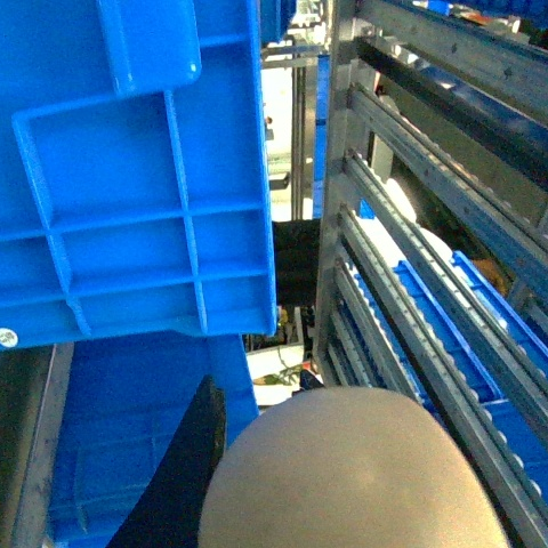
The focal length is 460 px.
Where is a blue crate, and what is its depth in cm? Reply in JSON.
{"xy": [65, 171], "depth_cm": 16.2}
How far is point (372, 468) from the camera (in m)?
0.07
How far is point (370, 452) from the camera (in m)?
0.07
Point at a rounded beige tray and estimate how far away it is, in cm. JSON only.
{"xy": [349, 473], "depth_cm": 7.0}
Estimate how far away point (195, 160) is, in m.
0.16
